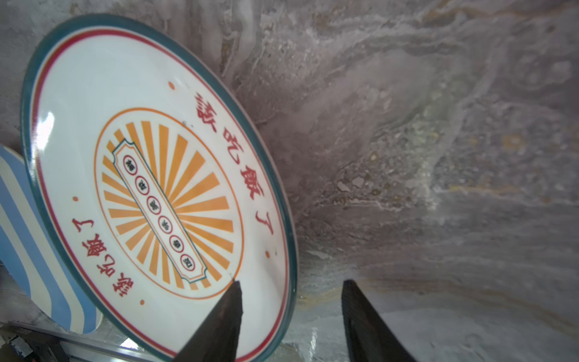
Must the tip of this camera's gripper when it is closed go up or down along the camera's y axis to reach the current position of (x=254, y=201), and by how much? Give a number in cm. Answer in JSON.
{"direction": "up", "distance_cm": 3.9}

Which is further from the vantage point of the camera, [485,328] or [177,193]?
[177,193]

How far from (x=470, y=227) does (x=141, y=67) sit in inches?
6.29

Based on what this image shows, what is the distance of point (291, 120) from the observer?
0.310ft

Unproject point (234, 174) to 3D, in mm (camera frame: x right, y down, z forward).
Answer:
(-29, -1, 103)

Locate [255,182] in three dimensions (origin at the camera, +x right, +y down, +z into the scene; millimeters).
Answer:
(-16, 3, 91)

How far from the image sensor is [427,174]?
82 millimetres

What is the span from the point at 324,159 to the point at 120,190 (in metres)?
0.146

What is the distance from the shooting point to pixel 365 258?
100 mm

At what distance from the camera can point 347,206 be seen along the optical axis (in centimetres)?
9.6

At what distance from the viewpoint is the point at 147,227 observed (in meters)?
0.144

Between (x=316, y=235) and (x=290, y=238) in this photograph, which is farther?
(x=316, y=235)

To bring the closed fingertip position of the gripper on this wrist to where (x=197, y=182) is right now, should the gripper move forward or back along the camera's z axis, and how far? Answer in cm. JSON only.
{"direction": "forward", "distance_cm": 2.2}

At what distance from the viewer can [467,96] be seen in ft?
0.237

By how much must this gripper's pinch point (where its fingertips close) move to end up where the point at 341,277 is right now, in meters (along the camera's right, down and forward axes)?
(0.027, -0.001, 0.013)

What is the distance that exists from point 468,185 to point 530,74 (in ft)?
0.124

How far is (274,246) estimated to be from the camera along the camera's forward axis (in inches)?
3.75

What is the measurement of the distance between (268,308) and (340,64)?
0.375 ft

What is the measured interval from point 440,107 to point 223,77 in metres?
0.095

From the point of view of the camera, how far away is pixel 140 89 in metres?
0.106

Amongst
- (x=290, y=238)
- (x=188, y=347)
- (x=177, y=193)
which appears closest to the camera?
(x=188, y=347)

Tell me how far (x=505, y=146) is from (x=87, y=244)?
10.26 inches

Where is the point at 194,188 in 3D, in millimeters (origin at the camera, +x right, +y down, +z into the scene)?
(-56, 7, 119)

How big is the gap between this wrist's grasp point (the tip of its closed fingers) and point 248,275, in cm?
3.5

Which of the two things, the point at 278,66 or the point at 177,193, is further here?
the point at 177,193

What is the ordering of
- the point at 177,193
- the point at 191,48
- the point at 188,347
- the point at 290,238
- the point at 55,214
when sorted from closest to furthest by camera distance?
1. the point at 188,347
2. the point at 290,238
3. the point at 191,48
4. the point at 177,193
5. the point at 55,214

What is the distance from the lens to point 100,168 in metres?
0.144
